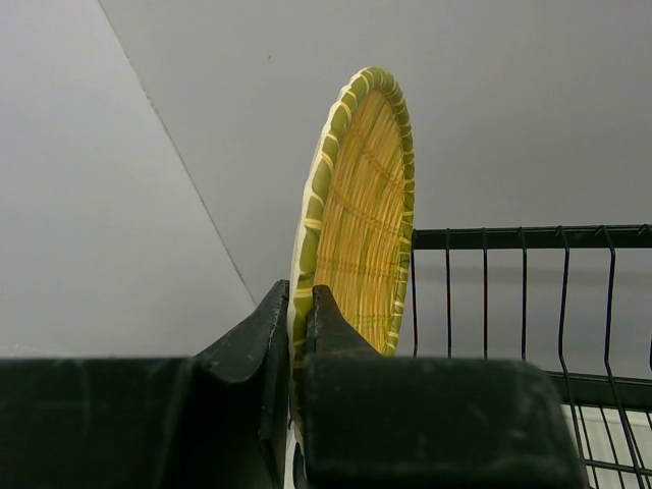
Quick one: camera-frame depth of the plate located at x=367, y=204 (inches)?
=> About 7.5 in.
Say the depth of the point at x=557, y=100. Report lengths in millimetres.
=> About 247 mm.
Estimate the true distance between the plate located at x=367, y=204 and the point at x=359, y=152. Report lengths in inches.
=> About 1.2 in.
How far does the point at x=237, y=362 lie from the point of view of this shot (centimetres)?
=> About 7.7 cm.
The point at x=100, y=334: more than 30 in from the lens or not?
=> No.
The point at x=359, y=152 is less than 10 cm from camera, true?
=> No.
